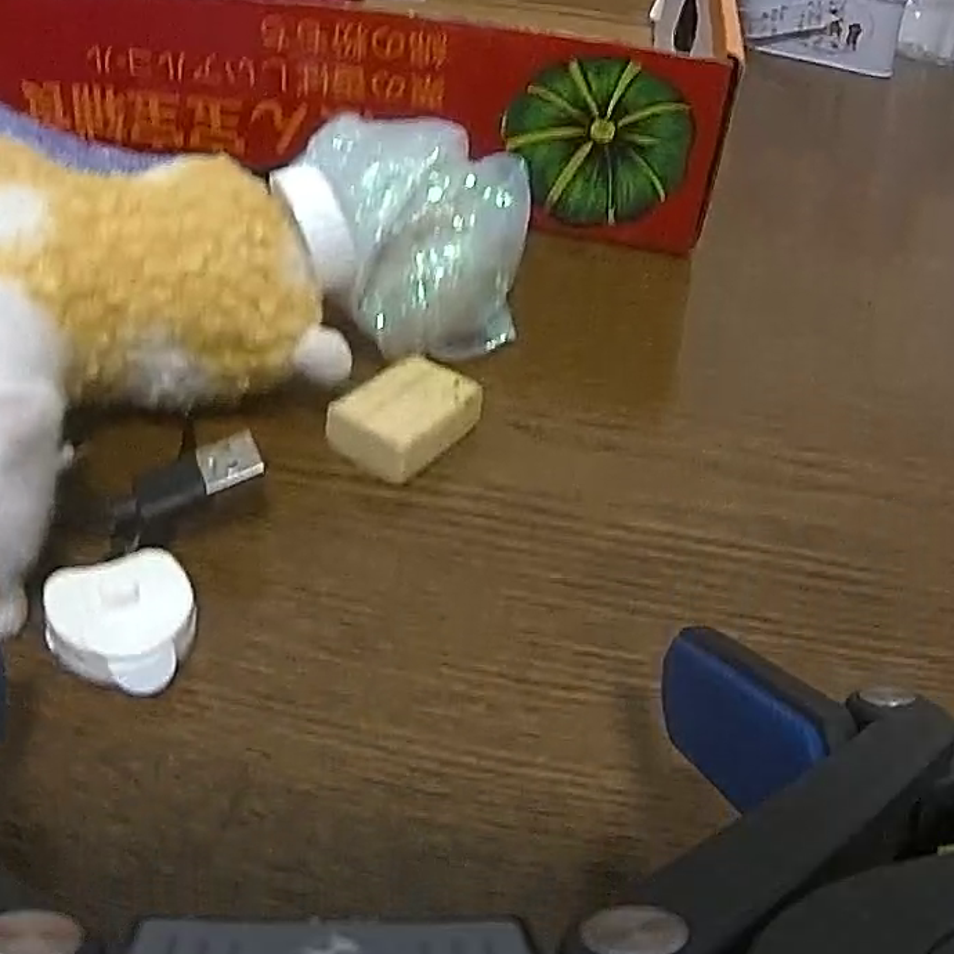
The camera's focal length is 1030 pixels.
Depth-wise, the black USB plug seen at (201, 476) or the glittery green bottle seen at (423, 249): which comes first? the black USB plug
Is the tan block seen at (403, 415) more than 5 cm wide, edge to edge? no
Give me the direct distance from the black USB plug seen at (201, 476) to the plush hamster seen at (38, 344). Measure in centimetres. 4.1 cm
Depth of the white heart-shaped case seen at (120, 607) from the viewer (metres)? 0.177 m
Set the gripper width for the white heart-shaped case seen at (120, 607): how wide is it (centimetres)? 2.8 cm
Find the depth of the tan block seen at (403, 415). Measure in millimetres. 225 mm
